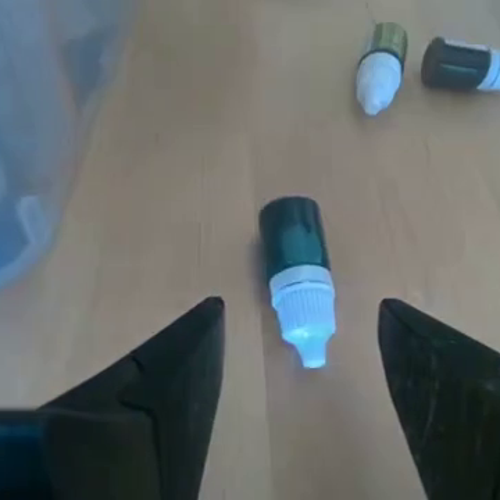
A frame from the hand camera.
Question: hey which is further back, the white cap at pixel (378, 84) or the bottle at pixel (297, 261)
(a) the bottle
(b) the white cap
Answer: b

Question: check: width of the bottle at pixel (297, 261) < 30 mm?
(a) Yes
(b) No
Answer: a

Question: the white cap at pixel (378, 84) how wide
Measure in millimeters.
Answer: 17 mm

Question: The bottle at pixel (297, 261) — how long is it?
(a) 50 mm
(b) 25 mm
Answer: a

